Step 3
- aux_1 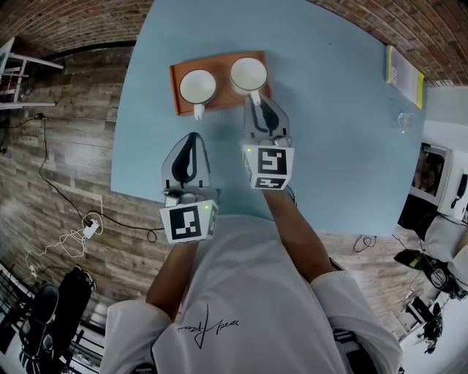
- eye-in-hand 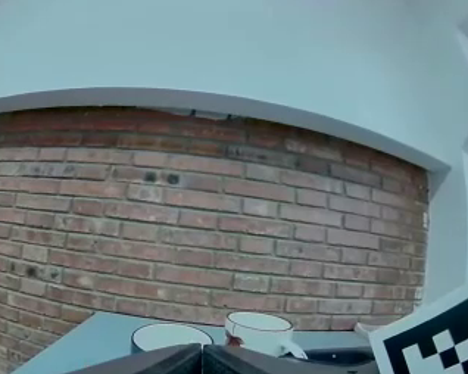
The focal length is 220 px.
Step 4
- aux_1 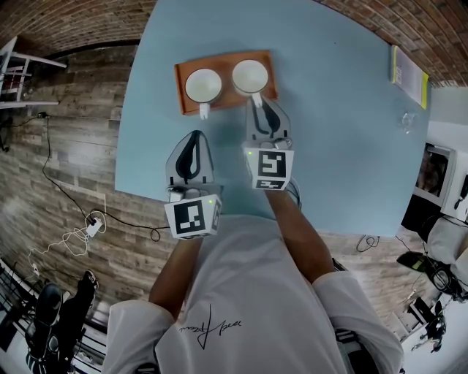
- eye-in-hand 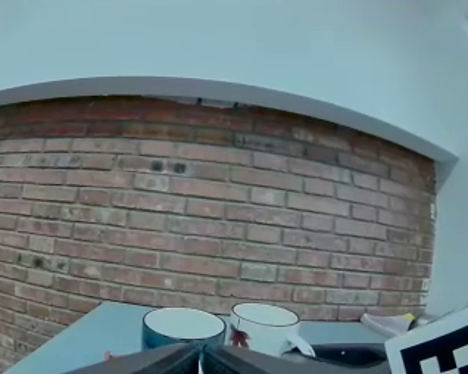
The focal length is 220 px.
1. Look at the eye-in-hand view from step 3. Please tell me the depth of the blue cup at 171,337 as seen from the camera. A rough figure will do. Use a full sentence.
Looking through the camera, the blue cup at 171,337 is about 173 mm away.
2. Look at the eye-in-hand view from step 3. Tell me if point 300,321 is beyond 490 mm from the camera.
yes
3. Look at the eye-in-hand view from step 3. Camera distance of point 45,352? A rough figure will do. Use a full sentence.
Looking through the camera, point 45,352 is about 249 mm away.
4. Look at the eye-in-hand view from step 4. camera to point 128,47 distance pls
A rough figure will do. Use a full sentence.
The photo places point 128,47 at a depth of 601 mm.
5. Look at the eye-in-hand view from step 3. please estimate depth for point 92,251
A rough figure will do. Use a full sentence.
The distance between the lens and point 92,251 is 570 mm.
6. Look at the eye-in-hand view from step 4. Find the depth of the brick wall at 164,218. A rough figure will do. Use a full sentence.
Along the camera's viewing axis, the brick wall at 164,218 is 633 mm out.
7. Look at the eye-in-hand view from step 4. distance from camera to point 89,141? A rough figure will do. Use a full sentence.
The estimated depth of point 89,141 from the camera is 652 mm.
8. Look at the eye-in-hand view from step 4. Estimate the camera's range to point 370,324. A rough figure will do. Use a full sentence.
Point 370,324 sits 604 mm from the camera.
